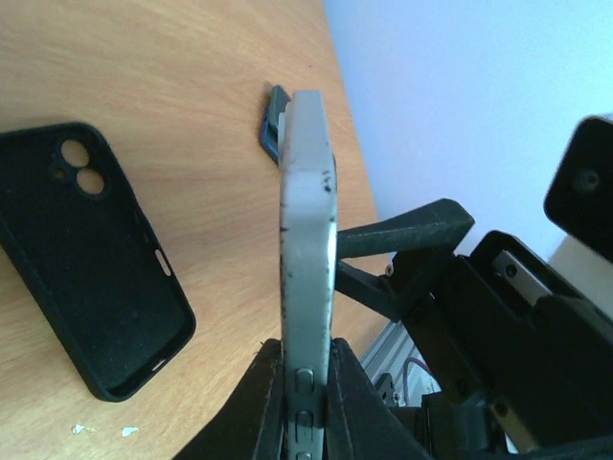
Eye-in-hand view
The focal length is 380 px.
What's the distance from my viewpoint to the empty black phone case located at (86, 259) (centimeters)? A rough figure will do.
21
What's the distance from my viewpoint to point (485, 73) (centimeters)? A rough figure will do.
62
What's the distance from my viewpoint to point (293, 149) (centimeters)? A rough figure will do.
7
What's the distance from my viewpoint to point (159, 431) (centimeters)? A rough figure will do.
23
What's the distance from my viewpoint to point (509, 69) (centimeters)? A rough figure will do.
60
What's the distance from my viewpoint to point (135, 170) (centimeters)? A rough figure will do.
25
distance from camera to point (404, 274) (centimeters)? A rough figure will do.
18
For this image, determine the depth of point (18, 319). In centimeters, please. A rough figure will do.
18
